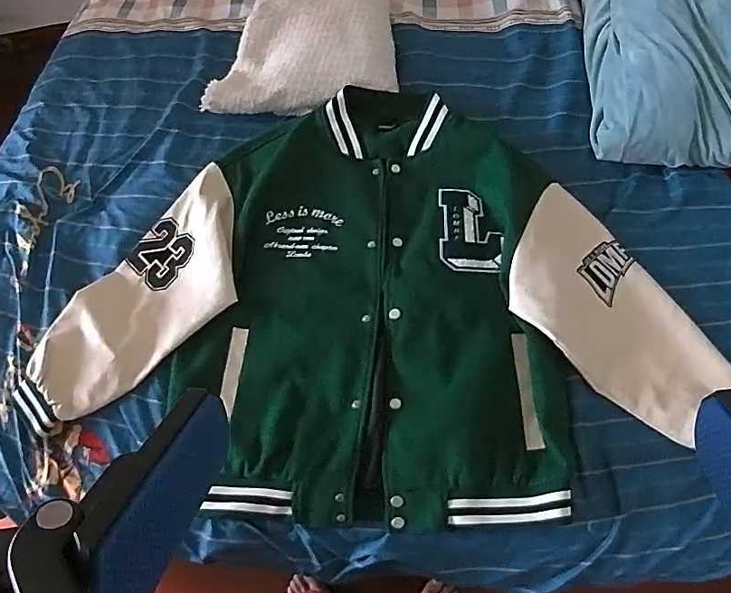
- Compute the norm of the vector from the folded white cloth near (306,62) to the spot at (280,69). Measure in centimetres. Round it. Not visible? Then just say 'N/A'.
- around 4 cm
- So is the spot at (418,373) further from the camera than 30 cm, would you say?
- yes
